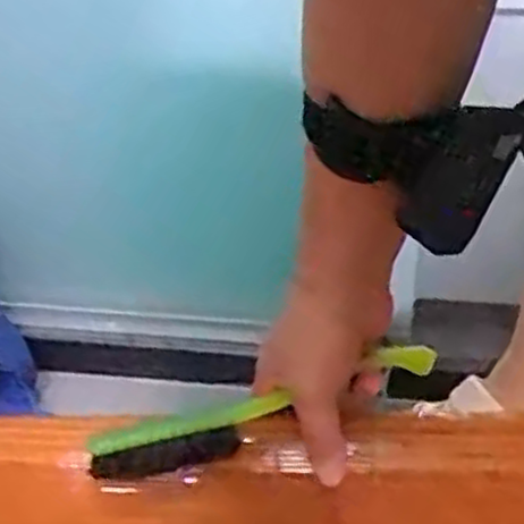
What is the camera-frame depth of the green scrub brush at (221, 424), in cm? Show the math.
Edges: (90, 466), (436, 362)
Real size across the view ~ 20.8 cm
Apparent size = sqrt((436 - 90)**2 + (466 - 362)**2) = 361 px
Focal length ~ 830 px
Depth = focal length * real size / apparent size = 830 * 20.8 / 361 = 47.8 cm
